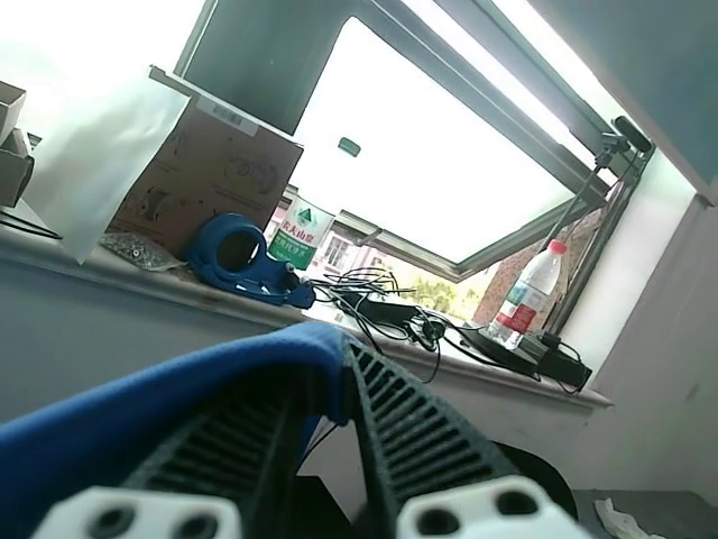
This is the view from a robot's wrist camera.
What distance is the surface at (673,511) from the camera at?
147.9 cm.
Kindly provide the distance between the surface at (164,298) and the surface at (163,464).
51.8 cm.
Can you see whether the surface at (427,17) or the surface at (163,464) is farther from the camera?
The surface at (427,17).
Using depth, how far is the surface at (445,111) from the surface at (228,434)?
106.5 cm.
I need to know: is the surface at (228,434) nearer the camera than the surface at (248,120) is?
Yes.
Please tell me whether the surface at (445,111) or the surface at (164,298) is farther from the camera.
The surface at (445,111).
